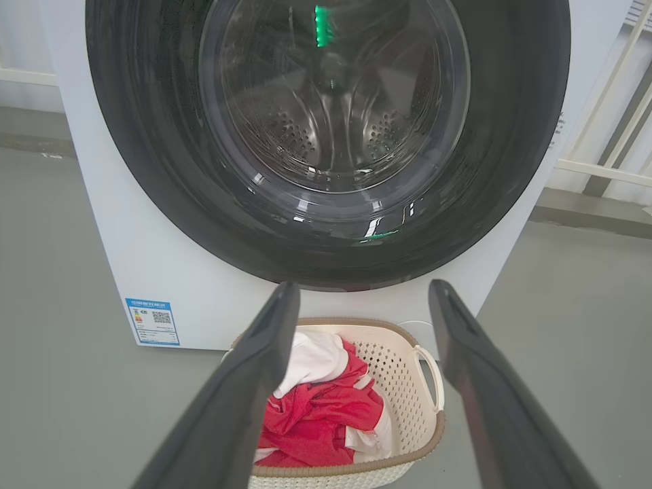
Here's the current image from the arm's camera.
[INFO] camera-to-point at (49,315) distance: 62.4cm.
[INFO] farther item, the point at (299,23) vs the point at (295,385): The point at (295,385).
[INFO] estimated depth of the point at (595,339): 84.3cm.
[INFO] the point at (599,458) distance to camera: 55.2cm.
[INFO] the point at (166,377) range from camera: 57.1cm.
